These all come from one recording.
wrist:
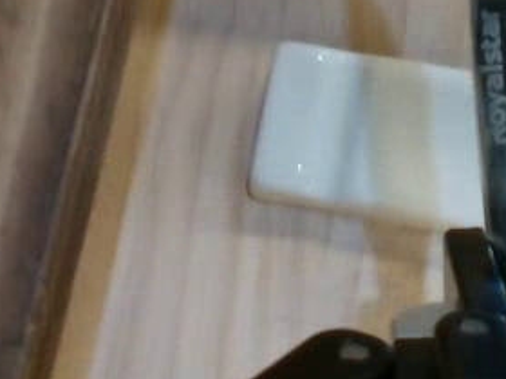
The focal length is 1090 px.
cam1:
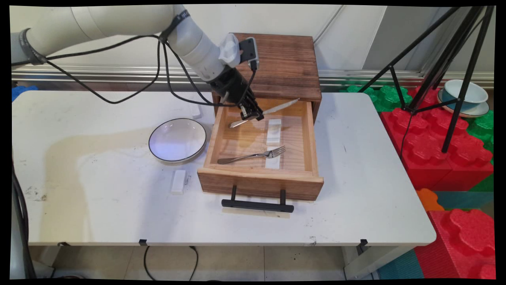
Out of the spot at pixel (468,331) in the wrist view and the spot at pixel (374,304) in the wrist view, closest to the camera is the spot at pixel (468,331) in the wrist view.
